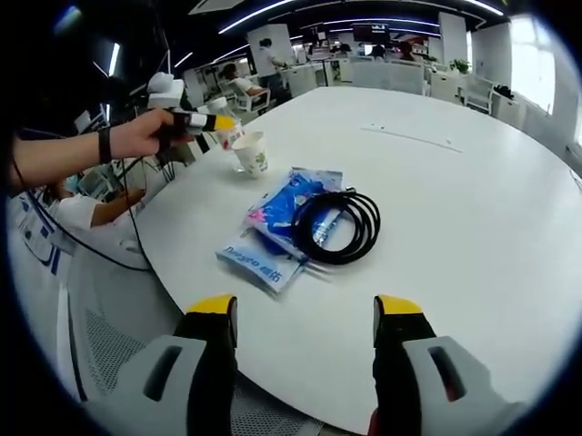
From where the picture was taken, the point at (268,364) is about 16 centimetres away.
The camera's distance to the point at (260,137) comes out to 37 centimetres.
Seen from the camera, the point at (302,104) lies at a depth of 74 centimetres.
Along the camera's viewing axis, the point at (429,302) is 16 centimetres out.
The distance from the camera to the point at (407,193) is 28 centimetres.
